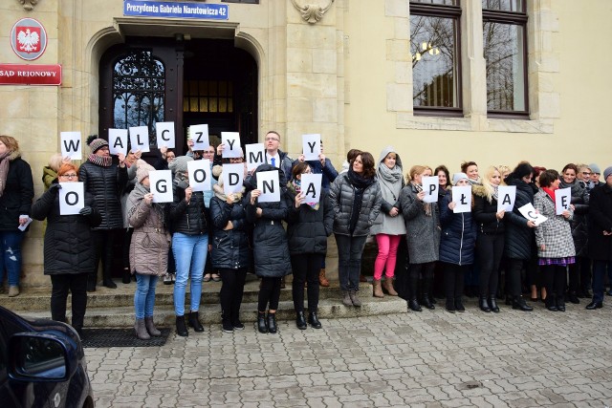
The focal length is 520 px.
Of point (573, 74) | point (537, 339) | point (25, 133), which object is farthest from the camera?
point (573, 74)

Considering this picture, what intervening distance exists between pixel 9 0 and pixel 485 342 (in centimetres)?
771

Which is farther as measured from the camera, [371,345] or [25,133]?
[25,133]

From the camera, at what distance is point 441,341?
598cm

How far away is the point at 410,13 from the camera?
30.9 feet

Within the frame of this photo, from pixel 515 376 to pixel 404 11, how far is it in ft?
21.1

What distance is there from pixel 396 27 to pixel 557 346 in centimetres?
572

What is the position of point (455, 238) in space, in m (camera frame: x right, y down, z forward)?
(2.10, 0.48, 7.30)

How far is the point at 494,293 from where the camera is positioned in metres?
7.51

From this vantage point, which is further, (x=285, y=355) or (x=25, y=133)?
(x=25, y=133)

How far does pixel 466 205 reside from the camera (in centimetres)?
712

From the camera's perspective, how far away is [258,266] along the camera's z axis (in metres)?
6.09

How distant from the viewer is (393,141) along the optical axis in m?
8.87

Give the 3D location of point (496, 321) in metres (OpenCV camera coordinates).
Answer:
(2.51, 1.55, 6.86)

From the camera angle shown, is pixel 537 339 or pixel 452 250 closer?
pixel 537 339

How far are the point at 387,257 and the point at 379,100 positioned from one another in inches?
112

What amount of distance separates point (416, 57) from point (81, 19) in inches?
221

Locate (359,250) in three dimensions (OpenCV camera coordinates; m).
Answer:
(0.70, 0.62, 6.91)

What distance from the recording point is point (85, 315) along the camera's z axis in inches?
250

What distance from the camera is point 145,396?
173 inches

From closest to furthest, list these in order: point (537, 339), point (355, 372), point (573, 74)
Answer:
point (355, 372) → point (537, 339) → point (573, 74)

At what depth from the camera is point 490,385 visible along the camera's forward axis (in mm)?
4707

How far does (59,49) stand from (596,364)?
7.81 m
